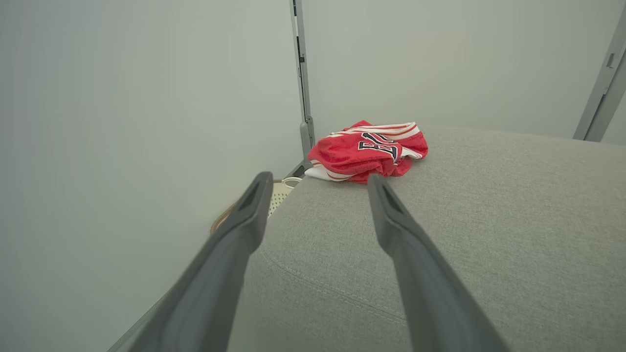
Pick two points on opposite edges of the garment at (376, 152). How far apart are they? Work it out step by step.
Physical span ≈ 19.5 cm
Endpoints: (311, 150), (426, 154)
Span in the image = sqrt((426 - 311)^2 + (154 - 150)^2) = 115 px
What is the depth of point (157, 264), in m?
0.51
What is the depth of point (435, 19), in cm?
75.4
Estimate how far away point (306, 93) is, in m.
1.07
